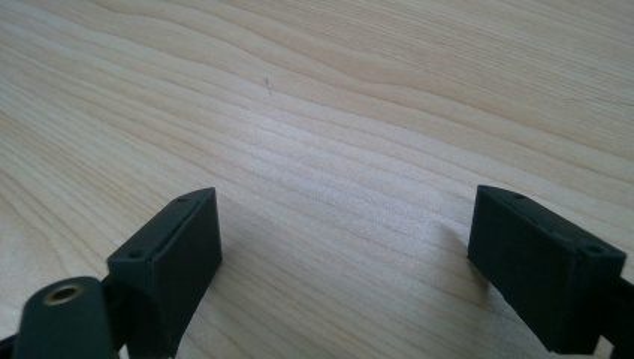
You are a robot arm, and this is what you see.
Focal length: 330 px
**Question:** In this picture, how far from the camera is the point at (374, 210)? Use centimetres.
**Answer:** 11.2

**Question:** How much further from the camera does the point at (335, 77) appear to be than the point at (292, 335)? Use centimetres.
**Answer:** 4.6

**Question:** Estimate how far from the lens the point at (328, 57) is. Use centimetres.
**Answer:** 14.7

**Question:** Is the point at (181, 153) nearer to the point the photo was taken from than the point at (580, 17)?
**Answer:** Yes

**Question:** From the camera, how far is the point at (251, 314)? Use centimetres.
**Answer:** 9.7

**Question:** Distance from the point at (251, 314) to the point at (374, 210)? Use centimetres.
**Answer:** 5.2

